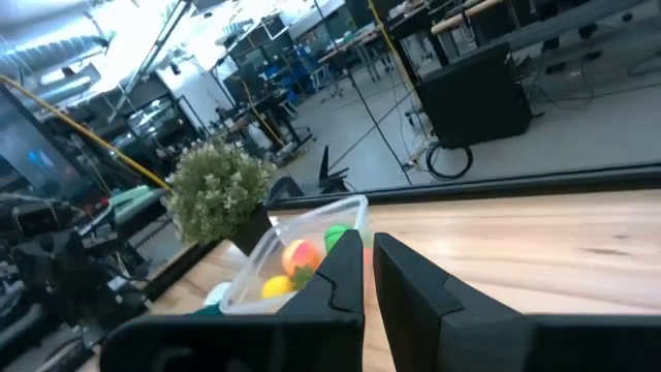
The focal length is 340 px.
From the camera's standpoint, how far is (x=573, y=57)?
7.973 feet

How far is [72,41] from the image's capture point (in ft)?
11.592

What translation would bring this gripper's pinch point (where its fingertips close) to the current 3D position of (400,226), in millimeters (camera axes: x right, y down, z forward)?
(90, 35, 360)

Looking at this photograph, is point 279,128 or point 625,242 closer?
point 625,242

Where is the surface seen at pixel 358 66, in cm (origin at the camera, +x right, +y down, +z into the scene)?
(42.5, -170.2, 466.9)

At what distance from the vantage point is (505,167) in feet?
6.107

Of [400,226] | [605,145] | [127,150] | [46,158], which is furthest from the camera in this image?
[127,150]

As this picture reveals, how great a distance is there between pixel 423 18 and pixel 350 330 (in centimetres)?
237.2

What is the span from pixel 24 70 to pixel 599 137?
15.978 feet

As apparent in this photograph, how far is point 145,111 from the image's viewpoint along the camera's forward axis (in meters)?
4.263

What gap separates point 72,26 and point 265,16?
2.142m

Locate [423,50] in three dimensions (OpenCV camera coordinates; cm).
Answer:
(65.9, -95.6, 230.3)

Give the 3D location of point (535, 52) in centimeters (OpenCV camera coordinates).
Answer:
(166.6, -109.8, 267.0)

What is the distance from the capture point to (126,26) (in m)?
3.823

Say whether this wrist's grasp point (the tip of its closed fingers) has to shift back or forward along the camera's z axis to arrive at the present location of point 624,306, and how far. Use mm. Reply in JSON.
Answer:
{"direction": "forward", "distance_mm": 139}

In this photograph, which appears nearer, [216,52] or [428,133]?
[428,133]

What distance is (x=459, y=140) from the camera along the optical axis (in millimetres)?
2269

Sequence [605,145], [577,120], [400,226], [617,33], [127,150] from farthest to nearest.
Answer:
[127,150] > [617,33] > [577,120] > [605,145] > [400,226]

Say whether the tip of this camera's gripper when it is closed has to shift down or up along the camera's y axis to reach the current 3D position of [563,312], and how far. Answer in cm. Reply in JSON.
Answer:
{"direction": "down", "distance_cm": 8.0}

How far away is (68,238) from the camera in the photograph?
0.493 meters

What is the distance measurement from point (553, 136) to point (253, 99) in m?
3.674

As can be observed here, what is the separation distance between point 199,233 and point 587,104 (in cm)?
229.7

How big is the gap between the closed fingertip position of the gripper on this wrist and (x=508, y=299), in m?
0.252

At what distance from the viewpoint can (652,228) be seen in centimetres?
29.2

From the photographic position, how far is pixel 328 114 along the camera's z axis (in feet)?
16.819

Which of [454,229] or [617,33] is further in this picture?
[617,33]

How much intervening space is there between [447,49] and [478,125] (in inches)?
21.06
